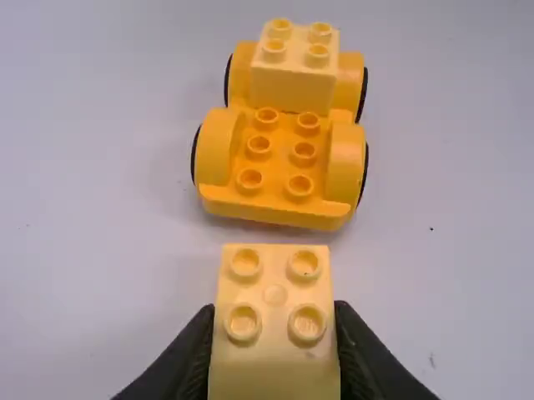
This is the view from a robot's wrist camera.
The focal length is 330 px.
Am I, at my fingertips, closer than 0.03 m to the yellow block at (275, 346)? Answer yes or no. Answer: yes
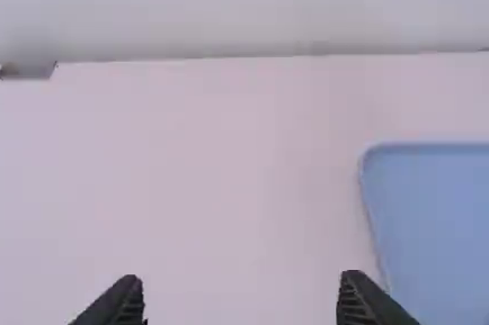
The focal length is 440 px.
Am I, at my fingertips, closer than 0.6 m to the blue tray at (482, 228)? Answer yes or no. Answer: yes
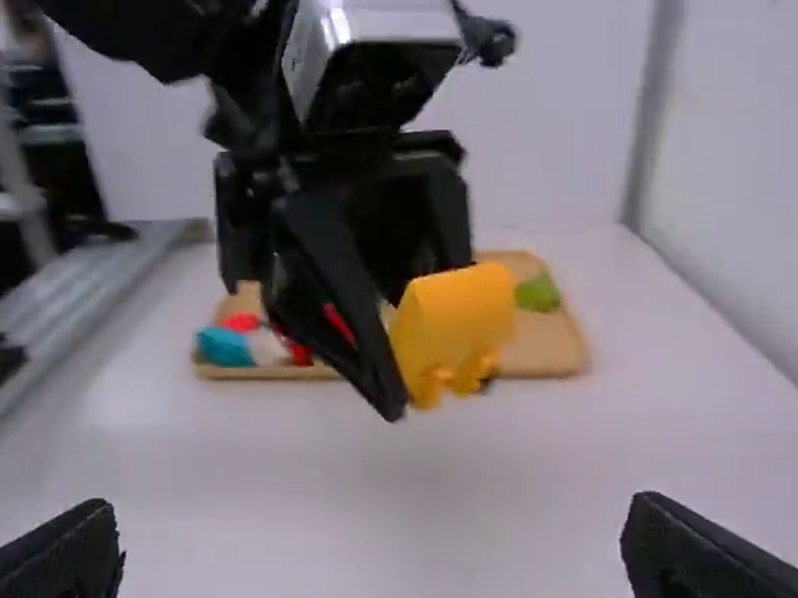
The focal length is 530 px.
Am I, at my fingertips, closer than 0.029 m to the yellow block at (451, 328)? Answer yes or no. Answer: no
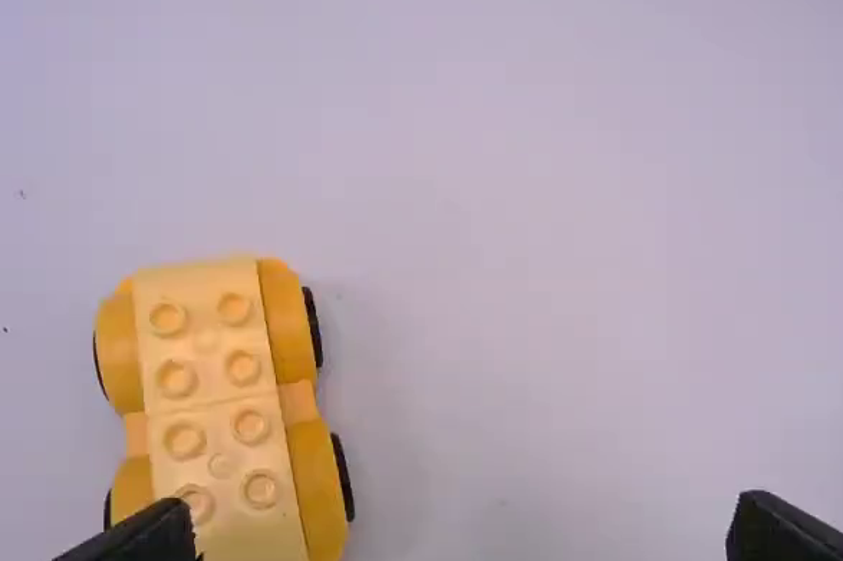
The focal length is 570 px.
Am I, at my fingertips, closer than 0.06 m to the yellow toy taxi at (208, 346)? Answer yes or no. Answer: no
